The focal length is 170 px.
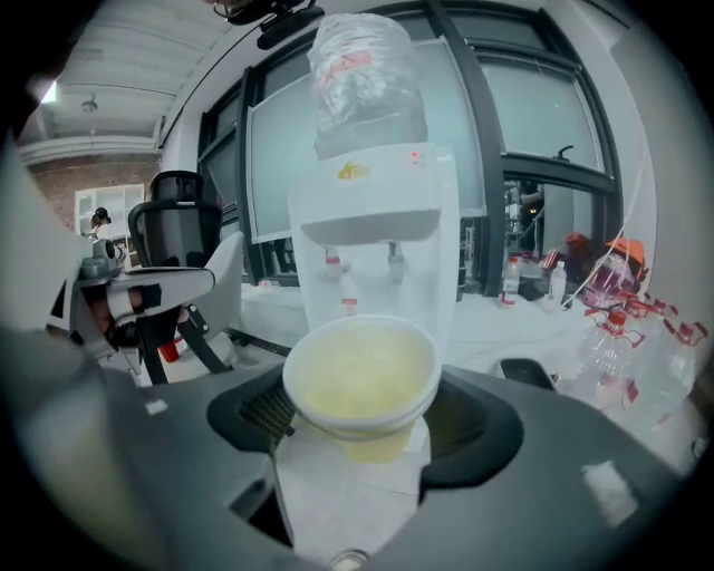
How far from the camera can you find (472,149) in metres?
0.640

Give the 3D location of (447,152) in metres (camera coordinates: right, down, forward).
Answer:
(0.125, -0.181, 0.190)

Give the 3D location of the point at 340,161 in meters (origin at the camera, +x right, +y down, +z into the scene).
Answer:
(-0.031, -0.189, 0.236)

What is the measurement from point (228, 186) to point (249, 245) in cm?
90.1

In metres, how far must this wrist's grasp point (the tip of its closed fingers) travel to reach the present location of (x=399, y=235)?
0.220

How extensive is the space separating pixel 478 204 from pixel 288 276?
132.3 cm

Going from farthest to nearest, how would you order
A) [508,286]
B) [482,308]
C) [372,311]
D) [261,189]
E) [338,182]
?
[261,189] → [482,308] → [508,286] → [372,311] → [338,182]

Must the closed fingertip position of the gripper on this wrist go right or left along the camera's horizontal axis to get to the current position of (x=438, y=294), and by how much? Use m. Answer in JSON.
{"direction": "right", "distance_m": 0.134}

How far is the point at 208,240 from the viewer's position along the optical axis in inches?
27.47

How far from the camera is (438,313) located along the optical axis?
0.262 meters

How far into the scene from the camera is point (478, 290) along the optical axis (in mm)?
802

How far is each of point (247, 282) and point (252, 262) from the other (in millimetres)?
307

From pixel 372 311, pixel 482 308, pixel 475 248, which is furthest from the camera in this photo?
pixel 475 248

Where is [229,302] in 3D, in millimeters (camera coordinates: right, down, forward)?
(-375, 68, 409)

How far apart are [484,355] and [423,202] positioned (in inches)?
26.44

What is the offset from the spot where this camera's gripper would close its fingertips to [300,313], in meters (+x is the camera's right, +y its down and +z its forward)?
(-0.302, 0.128, 0.730)

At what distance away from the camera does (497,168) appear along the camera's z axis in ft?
1.876

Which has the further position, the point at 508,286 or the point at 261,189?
the point at 261,189

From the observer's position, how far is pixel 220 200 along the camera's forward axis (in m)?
1.489

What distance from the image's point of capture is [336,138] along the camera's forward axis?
0.284m

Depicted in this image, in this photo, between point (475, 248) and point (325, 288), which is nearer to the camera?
point (325, 288)

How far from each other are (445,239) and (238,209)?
4.931ft

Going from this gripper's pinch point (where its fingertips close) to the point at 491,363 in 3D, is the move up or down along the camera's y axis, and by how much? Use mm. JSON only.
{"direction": "down", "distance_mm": 289}

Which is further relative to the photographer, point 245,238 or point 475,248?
point 245,238

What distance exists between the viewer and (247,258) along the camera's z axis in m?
1.206

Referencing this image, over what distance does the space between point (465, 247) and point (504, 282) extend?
1.114 feet

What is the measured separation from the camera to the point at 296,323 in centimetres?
87.3
